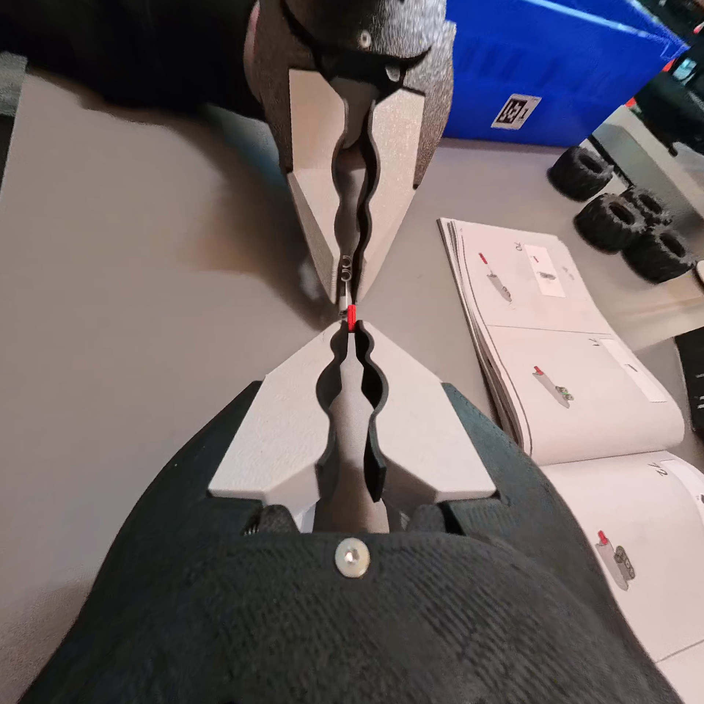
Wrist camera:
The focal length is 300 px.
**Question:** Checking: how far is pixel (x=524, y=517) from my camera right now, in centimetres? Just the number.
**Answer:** 5.9

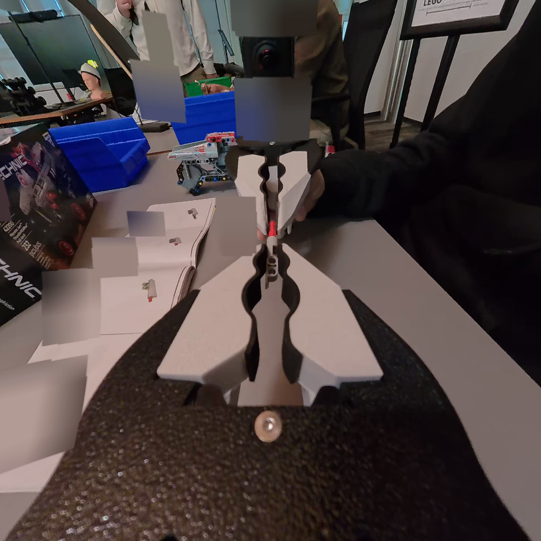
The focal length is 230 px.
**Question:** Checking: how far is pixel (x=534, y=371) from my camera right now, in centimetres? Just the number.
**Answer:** 17.6

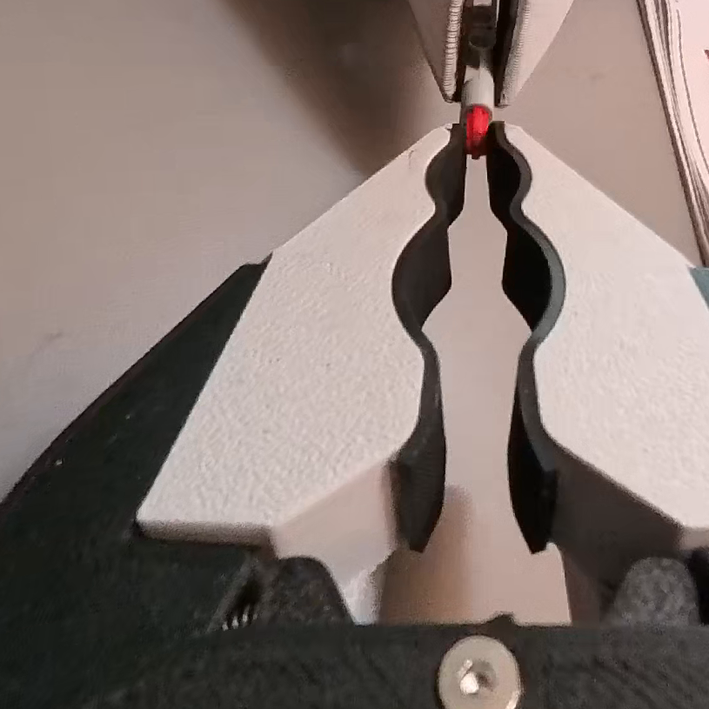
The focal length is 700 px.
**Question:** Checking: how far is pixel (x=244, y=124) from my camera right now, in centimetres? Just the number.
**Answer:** 16.9

